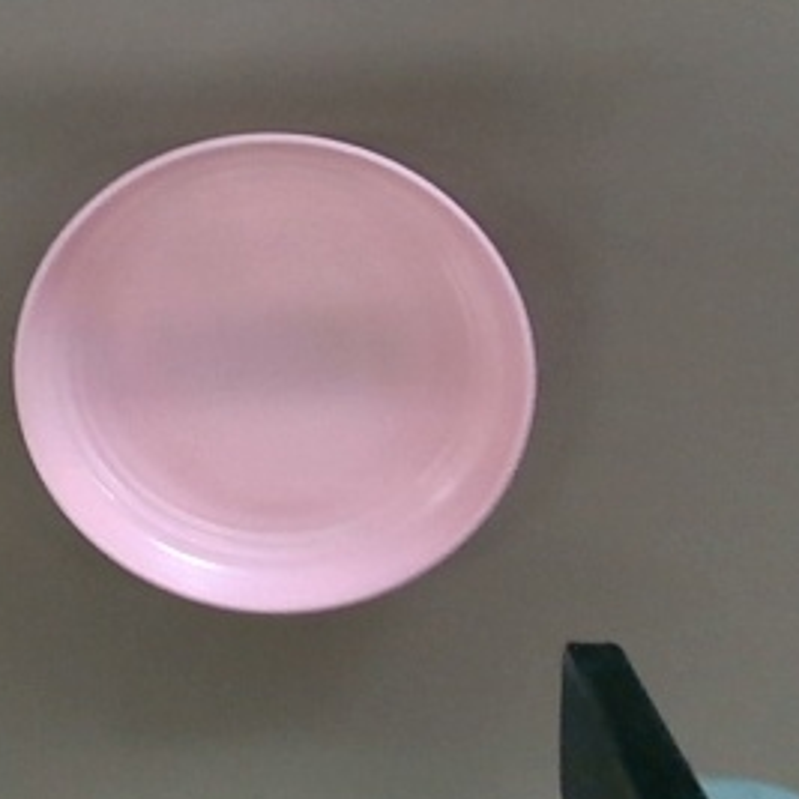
What does the plate at (276, 339) measure across? 198 mm.
